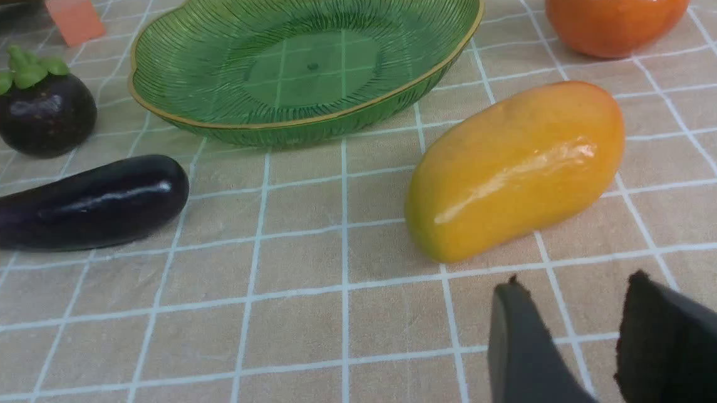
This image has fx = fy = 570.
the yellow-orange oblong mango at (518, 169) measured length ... 10.7 centimetres
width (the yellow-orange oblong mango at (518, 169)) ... 6.0 centimetres
